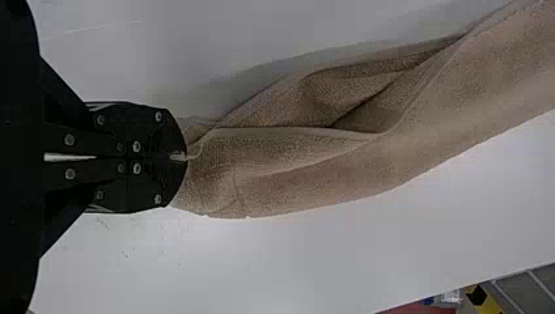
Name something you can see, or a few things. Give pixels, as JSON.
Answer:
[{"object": "cloth", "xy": [314, 164]}]

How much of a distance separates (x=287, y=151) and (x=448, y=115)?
0.15 m

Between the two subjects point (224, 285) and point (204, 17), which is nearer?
point (204, 17)

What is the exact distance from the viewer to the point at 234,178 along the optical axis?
0.823 feet

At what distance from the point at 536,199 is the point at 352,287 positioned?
0.27 m

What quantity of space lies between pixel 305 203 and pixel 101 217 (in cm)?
20.4

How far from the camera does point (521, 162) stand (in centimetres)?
33.3

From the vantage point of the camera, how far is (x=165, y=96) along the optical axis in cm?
23.2

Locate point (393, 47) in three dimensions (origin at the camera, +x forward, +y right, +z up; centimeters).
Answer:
(24.4, 9.6, 9.3)

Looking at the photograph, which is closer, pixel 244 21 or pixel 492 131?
pixel 244 21

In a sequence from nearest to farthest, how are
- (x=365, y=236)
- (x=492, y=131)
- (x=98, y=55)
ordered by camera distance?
(x=98, y=55), (x=492, y=131), (x=365, y=236)

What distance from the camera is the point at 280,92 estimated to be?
0.23m

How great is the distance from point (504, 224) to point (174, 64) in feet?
1.49

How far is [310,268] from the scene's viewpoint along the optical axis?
37.2 cm

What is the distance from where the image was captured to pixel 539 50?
241 millimetres

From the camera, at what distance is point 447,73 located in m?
0.24

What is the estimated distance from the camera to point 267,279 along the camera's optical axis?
370 mm

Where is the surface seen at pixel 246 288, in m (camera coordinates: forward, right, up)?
(0.374, -0.046, -0.175)
